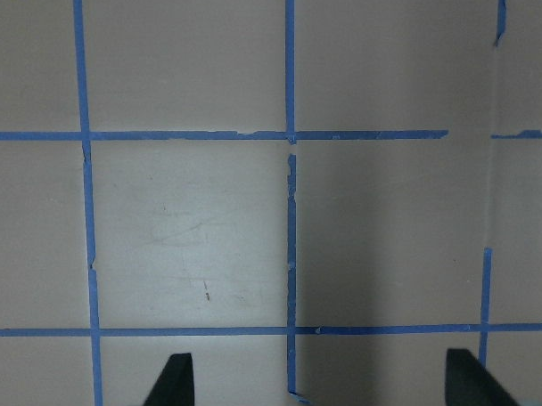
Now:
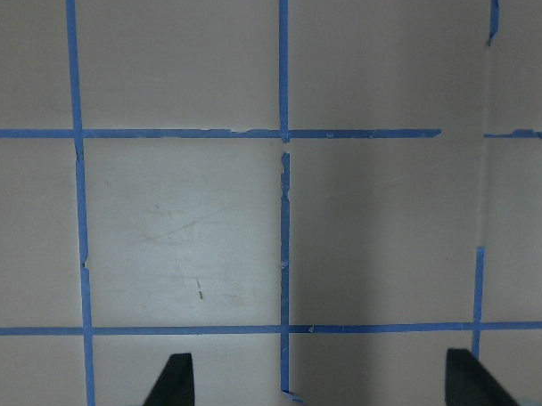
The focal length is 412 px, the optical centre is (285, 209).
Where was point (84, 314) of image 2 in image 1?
[91, 316]
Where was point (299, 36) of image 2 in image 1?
[305, 37]
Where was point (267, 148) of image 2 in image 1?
[274, 149]
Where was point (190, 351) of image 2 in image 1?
[193, 351]
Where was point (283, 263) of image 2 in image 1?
[290, 265]
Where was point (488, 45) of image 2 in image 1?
[495, 46]
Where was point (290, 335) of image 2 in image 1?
[296, 336]
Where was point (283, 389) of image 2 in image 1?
[289, 390]
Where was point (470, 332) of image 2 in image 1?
[477, 334]
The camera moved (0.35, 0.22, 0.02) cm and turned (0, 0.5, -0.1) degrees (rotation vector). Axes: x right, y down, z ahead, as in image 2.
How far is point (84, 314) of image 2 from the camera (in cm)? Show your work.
In image 1: (91, 316)
Lens distortion: small
Corrected for the turn = (91, 316) rotated by (0, -0.5, 0.1) degrees = (86, 316)
Parallax in x = 86 - 84 = 2 px, too small to triangulate
Depth by eye: about 50.3 cm
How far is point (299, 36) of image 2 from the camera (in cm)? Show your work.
In image 1: (305, 37)
Lens distortion: small
Corrected for the turn = (305, 37) rotated by (0, -0.5, 0.1) degrees = (302, 37)
Parallax in x = 302 - 299 = 3 px, too small to triangulate
Depth by eye: about 47.3 cm
